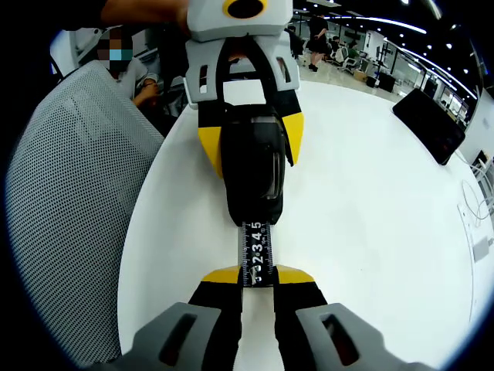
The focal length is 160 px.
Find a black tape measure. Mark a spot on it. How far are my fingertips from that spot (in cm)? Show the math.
Where the fingertips would meet: pixel (258, 264), depth ≈ 12.5 cm
Black tape measure: pixel (256, 241), depth ≈ 12.8 cm
Forward = object depth - fingertip depth = 12.8 - 12.5 = 0.3 cm
Right of the fingertips ≈ -0.1 cm
Down from the fingertips ≈ -2.0 cm
Distance = √(forward² + right² + down²) = √(0.3² + (-0.1)² + (-2.0)²) = 2.0 cm
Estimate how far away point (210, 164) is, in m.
0.196
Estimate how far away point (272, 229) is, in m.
0.144
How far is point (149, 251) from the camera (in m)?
0.132
